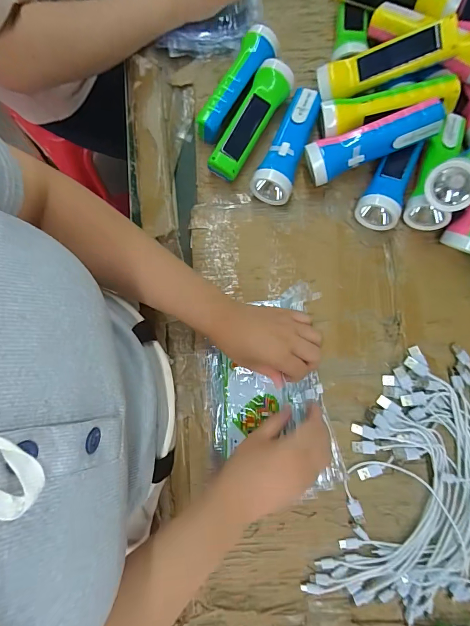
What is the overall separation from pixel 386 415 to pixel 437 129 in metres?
0.351

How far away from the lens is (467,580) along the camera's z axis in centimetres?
38.9

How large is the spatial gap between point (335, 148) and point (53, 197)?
329 mm

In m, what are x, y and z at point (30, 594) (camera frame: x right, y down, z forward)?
(-0.082, 0.112, 0.141)

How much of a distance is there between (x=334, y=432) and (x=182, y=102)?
508 mm

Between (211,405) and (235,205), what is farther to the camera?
(235,205)

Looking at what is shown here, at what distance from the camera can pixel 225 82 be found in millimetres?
472

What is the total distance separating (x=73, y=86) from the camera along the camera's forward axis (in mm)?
625

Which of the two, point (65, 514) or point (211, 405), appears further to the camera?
point (211, 405)

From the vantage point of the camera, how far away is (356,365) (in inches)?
17.44

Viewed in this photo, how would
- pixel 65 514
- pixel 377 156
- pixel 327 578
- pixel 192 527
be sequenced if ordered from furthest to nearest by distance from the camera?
pixel 377 156, pixel 327 578, pixel 192 527, pixel 65 514

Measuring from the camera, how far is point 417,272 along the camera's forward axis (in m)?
0.465

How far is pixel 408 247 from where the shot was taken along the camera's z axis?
47.0 centimetres

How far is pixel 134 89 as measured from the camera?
528 mm

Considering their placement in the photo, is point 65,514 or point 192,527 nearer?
point 65,514

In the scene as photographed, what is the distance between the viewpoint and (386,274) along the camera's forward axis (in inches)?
18.36

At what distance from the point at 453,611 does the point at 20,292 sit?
542 millimetres

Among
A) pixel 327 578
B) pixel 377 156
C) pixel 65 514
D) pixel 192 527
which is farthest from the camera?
pixel 377 156

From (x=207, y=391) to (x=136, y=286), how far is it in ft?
0.542

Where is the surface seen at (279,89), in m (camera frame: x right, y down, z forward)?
(0.060, -0.300, 0.473)

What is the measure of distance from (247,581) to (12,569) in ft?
1.169

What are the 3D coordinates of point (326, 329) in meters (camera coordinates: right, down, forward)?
(0.118, 0.021, 0.452)

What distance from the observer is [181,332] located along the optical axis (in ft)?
1.494
